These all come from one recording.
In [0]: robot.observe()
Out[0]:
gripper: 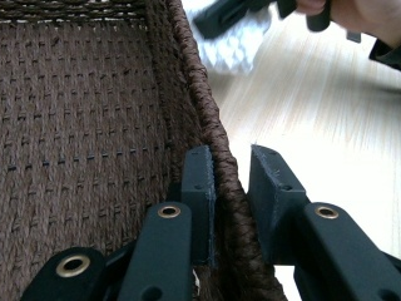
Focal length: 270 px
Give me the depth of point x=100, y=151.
22.1 cm.
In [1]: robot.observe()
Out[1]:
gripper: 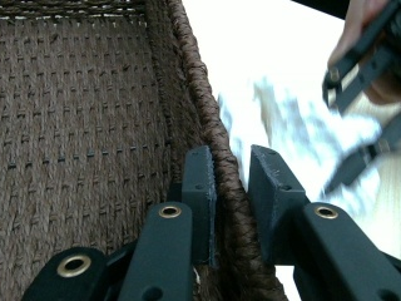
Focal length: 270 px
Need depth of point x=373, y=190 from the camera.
24.8 cm.
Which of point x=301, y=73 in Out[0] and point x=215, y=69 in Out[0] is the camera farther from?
Point x=301, y=73 in Out[0].
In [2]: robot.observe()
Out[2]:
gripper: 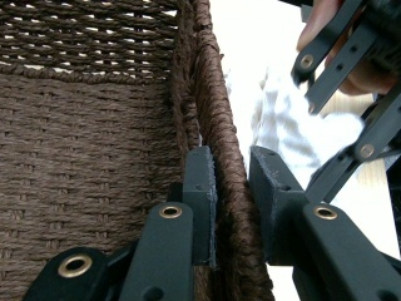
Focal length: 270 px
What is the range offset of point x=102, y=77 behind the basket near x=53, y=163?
4.3 cm.
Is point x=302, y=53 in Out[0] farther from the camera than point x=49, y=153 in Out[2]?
Yes.
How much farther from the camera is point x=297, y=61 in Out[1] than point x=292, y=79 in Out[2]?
21.5 cm.
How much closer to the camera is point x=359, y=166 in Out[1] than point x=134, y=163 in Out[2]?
6.9 cm.
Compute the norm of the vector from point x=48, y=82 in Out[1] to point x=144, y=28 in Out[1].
10.8 cm.
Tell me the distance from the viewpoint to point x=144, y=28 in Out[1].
27.9 cm.
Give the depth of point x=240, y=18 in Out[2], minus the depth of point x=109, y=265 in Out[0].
29.5 cm.
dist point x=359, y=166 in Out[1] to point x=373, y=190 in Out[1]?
12.8 cm.
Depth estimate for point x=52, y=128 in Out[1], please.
21.9 cm.
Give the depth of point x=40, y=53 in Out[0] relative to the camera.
26.5 cm.
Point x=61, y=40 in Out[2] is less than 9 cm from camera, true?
No.
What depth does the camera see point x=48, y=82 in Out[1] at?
23.9 cm.
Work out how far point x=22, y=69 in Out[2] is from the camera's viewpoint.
24.4 cm.
